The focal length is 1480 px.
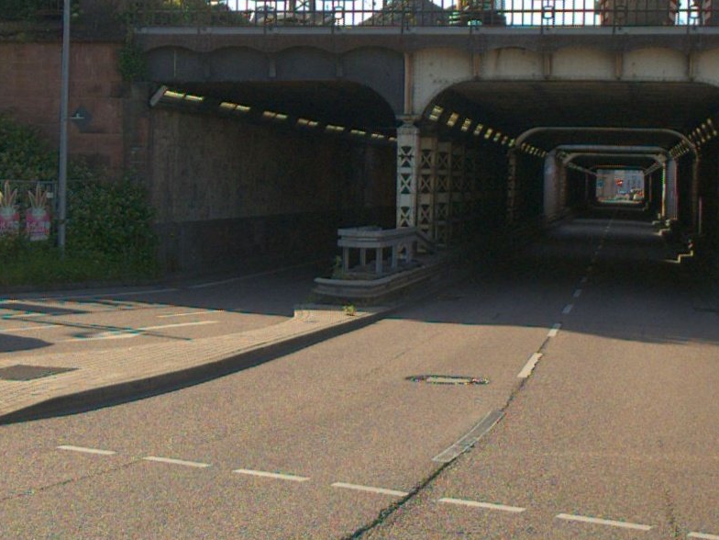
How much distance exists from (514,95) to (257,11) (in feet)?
23.5

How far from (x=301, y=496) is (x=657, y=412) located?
17.8ft

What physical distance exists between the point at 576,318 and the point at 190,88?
14841 mm

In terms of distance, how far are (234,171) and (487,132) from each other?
10.2m

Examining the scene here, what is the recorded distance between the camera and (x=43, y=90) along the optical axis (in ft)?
115

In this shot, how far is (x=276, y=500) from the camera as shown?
816cm

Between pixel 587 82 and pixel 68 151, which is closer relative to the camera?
pixel 68 151

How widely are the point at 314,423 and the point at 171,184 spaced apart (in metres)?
25.8

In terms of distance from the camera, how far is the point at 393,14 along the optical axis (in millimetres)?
33603

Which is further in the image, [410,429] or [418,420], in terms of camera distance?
[418,420]

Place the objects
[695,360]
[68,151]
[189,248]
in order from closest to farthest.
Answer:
[695,360] < [68,151] < [189,248]

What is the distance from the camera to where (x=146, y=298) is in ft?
93.2

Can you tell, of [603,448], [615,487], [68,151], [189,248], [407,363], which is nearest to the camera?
[615,487]

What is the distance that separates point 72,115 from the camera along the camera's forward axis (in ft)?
114

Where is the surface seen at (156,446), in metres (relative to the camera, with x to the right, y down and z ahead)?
(-1.36, 1.13, 9.90)

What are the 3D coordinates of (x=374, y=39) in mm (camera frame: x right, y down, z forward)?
(348, -5015, 33770)

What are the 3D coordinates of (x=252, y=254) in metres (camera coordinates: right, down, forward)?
(-3.21, -0.43, 44.39)

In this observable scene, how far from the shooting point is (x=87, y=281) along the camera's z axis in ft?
101

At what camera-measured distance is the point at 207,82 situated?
35.0m

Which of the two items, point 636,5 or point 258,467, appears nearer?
point 258,467

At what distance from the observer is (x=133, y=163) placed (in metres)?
34.7

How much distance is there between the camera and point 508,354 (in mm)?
17959

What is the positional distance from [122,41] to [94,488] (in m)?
27.1
